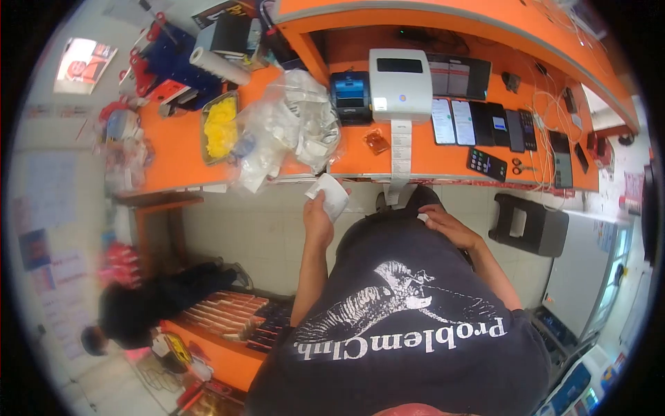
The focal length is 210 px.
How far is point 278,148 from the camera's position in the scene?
2.162 ft

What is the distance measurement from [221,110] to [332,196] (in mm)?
661

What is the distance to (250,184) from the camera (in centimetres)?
66.7

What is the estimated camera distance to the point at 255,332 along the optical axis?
1.200 m

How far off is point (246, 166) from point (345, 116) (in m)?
0.363

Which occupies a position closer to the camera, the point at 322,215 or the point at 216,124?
the point at 322,215

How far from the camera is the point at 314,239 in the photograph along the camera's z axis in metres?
0.469

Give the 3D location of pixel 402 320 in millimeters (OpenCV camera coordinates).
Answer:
(78, 119, 207)

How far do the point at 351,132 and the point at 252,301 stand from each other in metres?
1.467

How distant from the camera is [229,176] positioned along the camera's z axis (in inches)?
28.69

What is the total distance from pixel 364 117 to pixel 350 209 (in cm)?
91.9

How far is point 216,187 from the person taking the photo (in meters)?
1.000

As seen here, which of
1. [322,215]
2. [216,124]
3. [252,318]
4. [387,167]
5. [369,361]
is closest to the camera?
[369,361]

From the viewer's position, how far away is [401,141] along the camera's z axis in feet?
1.967

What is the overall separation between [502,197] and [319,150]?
1.303 metres

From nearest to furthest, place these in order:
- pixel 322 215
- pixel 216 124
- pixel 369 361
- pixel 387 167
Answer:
pixel 369 361
pixel 322 215
pixel 387 167
pixel 216 124

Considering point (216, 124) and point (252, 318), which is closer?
point (216, 124)

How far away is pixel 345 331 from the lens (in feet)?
0.713

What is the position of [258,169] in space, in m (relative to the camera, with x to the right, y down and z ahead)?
(-0.246, -0.149, 0.671)

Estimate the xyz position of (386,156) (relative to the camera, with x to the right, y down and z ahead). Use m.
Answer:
(0.176, -0.188, 0.667)

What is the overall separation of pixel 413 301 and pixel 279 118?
598mm

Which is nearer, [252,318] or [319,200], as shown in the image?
[319,200]

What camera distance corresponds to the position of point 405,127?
0.573 meters
